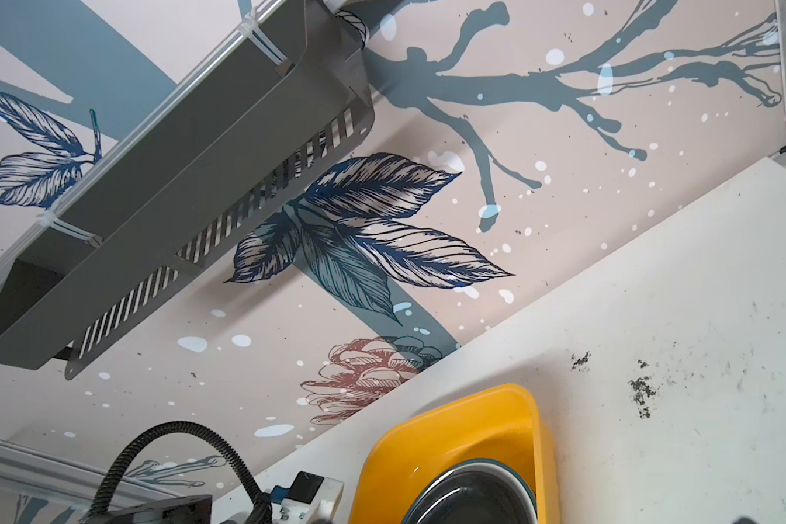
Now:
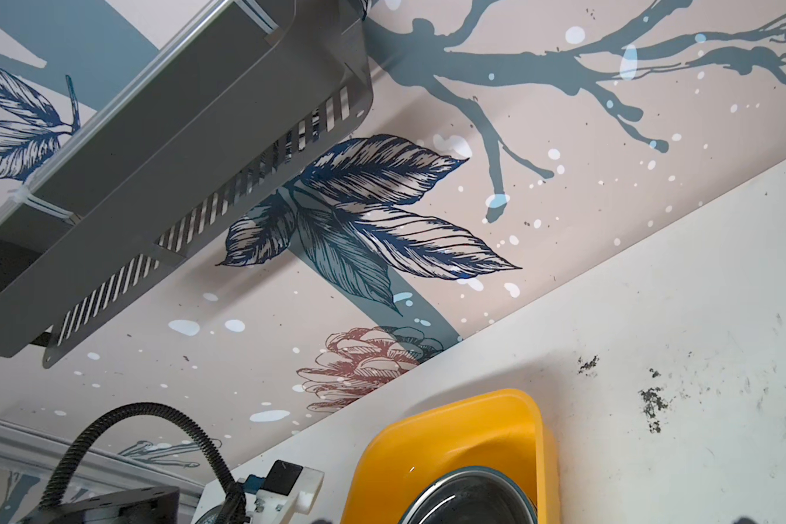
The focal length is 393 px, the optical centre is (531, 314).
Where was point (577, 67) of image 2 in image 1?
[558, 85]
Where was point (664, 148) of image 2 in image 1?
[643, 156]
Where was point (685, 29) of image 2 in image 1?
[654, 48]
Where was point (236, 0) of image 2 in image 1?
[250, 37]
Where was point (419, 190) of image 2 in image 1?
[415, 203]
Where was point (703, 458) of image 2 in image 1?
[690, 437]
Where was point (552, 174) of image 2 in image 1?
[540, 184]
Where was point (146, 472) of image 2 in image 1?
[151, 492]
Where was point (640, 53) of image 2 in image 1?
[615, 71]
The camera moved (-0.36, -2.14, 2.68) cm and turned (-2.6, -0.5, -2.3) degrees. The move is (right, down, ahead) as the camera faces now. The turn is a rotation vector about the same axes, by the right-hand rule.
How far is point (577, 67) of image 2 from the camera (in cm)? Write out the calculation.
Match in image 1: (558, 85)
Lens distortion: small, but non-square pixels can throw off triangulation
Estimated depth: about 41.2 cm
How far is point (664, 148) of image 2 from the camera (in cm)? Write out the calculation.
Match in image 1: (643, 156)
Lens distortion: small, but non-square pixels can throw off triangulation
Estimated depth: about 48.3 cm
